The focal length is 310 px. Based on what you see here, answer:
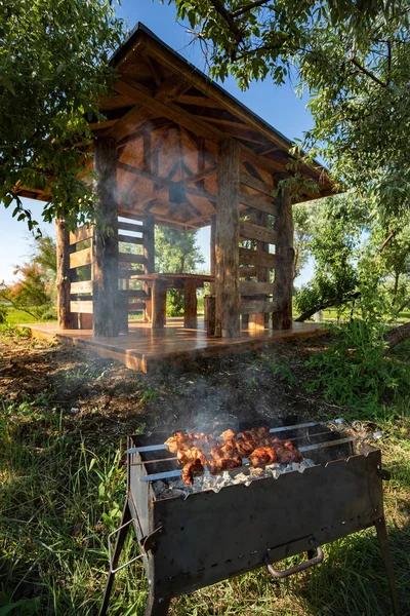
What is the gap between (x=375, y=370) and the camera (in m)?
3.58

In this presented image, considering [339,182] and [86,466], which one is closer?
[86,466]

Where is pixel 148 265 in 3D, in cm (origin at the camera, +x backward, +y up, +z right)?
(-761, 104, -139)

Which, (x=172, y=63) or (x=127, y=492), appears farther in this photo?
(x=172, y=63)

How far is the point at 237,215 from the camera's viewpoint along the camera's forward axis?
4.89m

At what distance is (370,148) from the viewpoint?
380 cm

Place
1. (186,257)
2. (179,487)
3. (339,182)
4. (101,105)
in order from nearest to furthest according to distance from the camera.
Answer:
(179,487)
(101,105)
(339,182)
(186,257)

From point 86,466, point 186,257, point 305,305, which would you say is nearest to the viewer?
point 86,466

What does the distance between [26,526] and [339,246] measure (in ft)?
25.9

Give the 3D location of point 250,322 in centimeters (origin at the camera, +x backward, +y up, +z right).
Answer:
(-656, -31, 96)

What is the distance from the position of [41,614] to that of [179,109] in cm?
508

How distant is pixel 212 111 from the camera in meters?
4.52

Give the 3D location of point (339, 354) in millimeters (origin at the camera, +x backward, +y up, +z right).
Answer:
(-3863, -578, 1670)

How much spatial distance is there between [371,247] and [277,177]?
5.66m

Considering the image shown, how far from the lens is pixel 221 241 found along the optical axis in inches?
190

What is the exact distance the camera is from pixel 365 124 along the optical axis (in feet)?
12.1

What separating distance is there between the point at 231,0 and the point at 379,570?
450 cm

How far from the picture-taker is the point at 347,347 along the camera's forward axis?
13.1ft

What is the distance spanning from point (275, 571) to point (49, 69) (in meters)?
3.15

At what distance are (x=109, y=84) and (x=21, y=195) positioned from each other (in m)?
4.70

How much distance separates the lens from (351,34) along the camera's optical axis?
2.27 metres

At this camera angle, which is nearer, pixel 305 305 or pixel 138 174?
pixel 138 174

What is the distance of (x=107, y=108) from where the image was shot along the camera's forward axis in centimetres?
448
